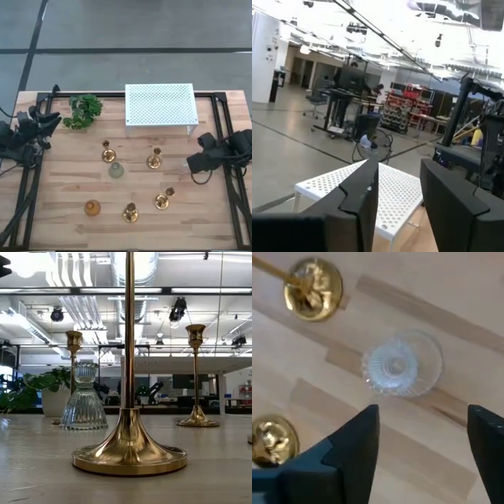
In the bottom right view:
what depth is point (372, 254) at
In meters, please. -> 0.249 m
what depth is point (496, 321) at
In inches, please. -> 8.6 in
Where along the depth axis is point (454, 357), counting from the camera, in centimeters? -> 23.2 cm
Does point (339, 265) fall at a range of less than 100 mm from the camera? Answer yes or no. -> no
